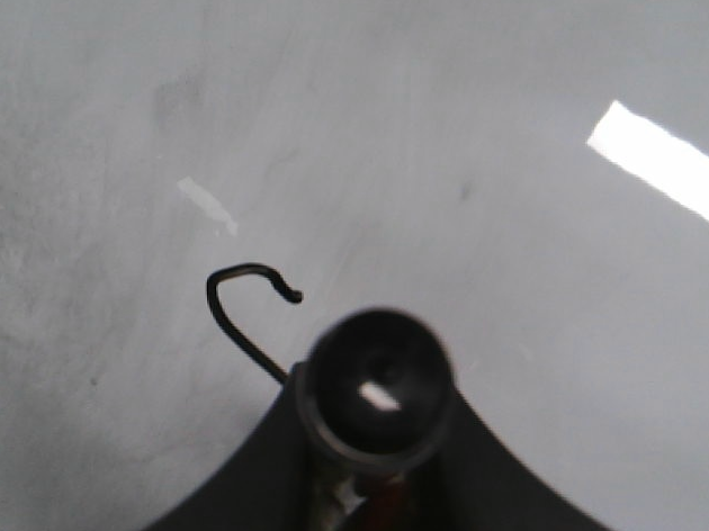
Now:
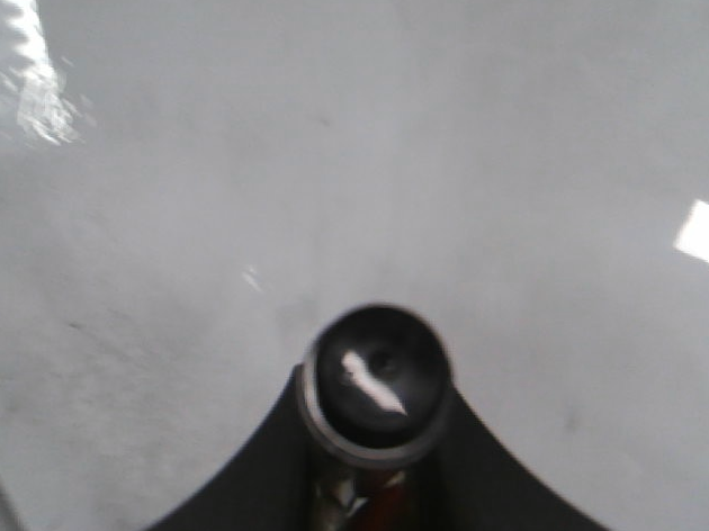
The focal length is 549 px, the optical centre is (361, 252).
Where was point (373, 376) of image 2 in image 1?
moved
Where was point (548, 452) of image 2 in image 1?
[451, 227]
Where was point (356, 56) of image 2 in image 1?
out of view
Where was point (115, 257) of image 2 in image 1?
out of view
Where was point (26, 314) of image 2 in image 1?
out of view
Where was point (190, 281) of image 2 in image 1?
[50, 56]
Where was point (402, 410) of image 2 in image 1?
moved
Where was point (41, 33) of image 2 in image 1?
out of view
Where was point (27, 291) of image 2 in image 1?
out of view
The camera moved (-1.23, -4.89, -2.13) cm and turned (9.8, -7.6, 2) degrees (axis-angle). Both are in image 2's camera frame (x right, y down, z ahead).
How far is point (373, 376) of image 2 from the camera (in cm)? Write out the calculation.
In image 1: it moved, so can't triangulate
Depth by eye ≈ 8.3 cm
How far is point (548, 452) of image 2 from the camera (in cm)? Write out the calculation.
In image 1: (451, 227)
Lens distortion: small
Corrected for the turn = (451, 227) rotated by (-9.8, 7.6, -2) degrees = (530, 318)
Parallax in y = 318 − 452 = -134 px
Pixels from centre = 318 − 252 = 66 px
Depth = (focal length × move down − pixels from centre × move ahead) ÷ parallax = (549 × (-4.89) − 66 × (-2.13)) ÷ (-134) = (-2684.61 − (-140.58)) ÷ (-134) = -2544.03 ÷ (-134) = 19.0 cm
